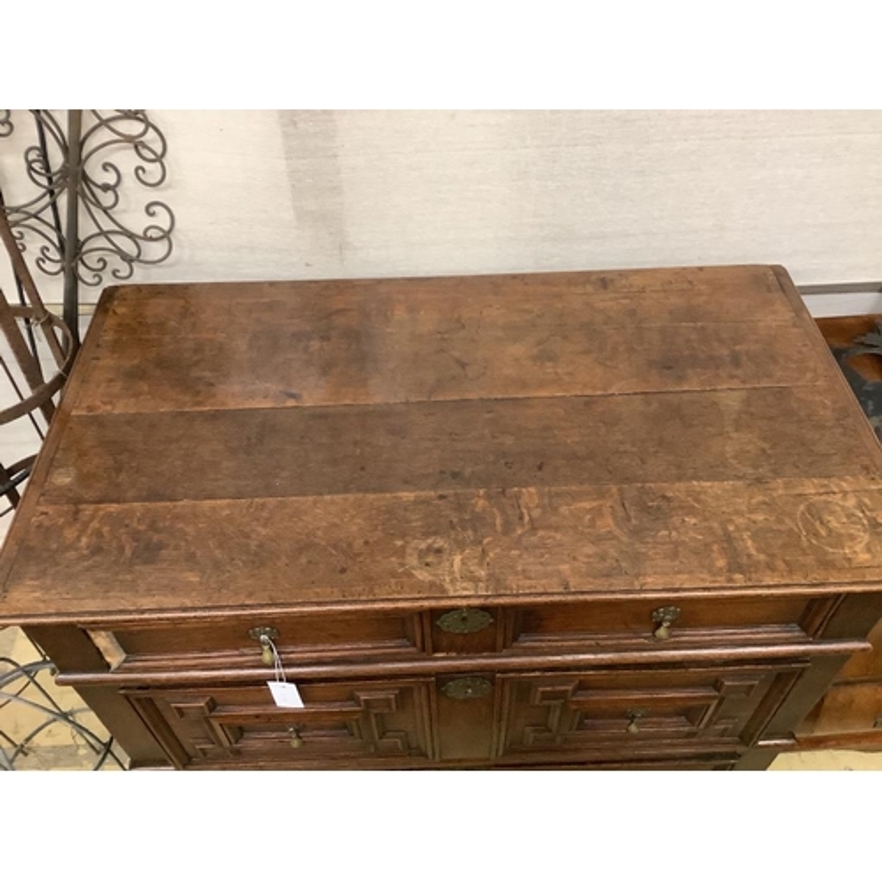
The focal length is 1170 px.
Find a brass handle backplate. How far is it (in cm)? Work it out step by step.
Location: (464, 620)
Endpoints: (436, 623), (493, 618)
Size in pixels = √((493 - 436)² + (623 - 618)²) = 57 px
Real size ≈ 6.6 cm
Depth = focal length · real size / size in pixels = 1170 · 6.6 / 57 = 135.5 cm
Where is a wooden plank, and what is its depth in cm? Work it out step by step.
Location: (441, 339)
Endpoints: (97, 355), (801, 328)
Size in pixels = √((801 - 97)² + (355 - 328)²) = 705 px
Real size ≈ 93.5 cm
Depth = focal length · real size / size in pixels = 1170 · 93.5 / 705 = 155.2 cm
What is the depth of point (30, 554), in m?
1.337
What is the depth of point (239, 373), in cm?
151.5
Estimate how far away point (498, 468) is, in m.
1.404
